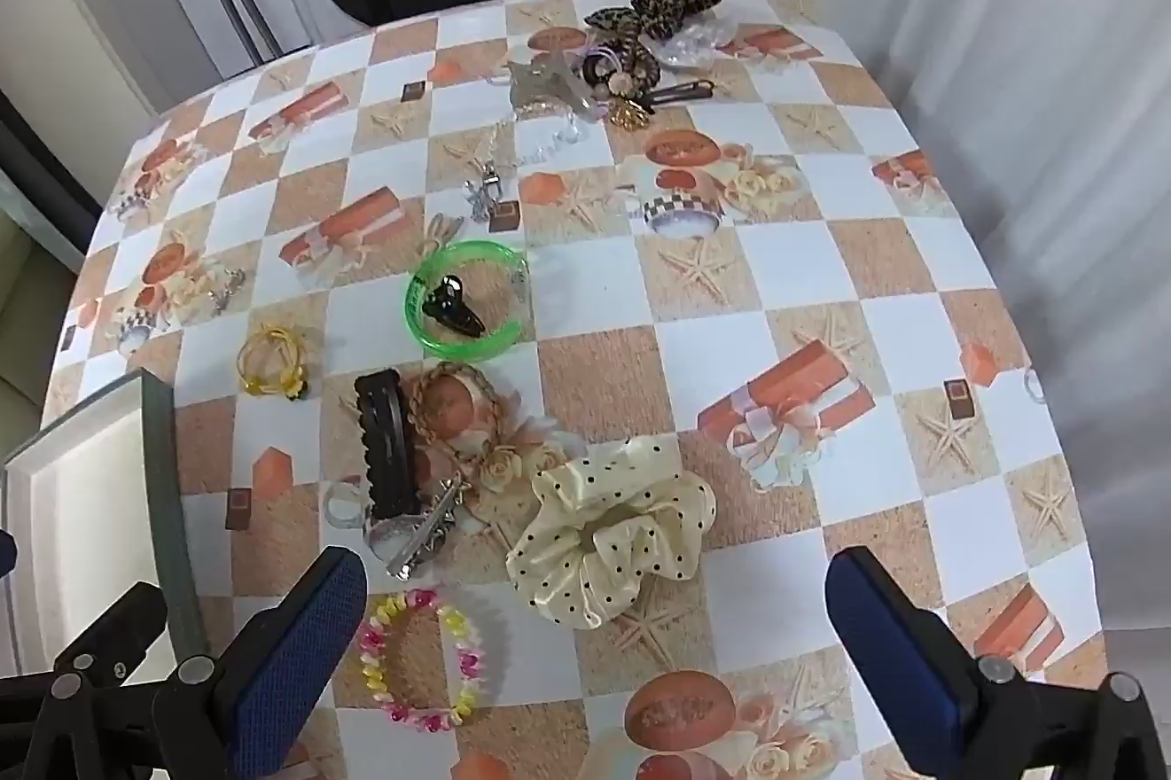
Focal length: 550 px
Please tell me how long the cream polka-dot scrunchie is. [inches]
3.9 inches
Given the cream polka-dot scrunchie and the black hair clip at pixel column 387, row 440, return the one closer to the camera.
the cream polka-dot scrunchie
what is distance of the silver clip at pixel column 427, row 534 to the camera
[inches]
10.1 inches
